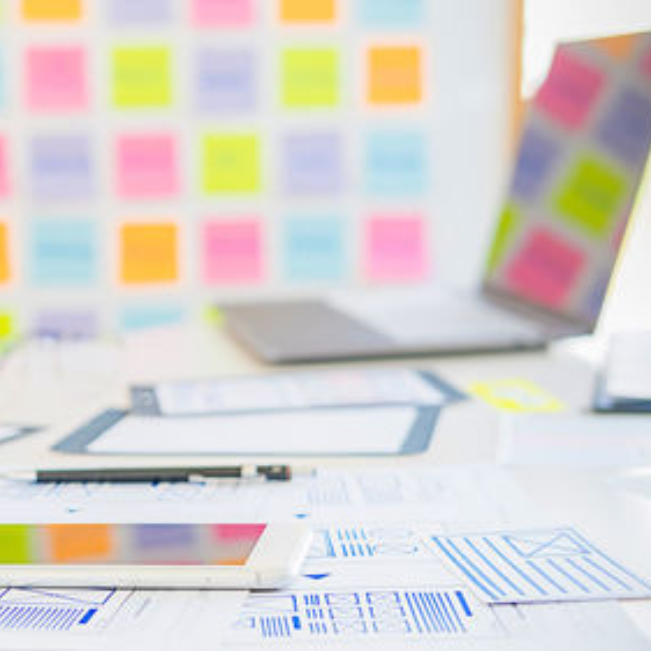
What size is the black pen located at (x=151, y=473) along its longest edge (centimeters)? I'd guess 15.0 cm.
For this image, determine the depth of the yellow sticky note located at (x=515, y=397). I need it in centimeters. About 119.0 cm from the camera.
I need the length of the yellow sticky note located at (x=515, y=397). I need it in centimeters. I'd say 6.4 cm.
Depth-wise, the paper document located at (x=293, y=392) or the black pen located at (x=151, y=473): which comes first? The black pen is the nearer one.
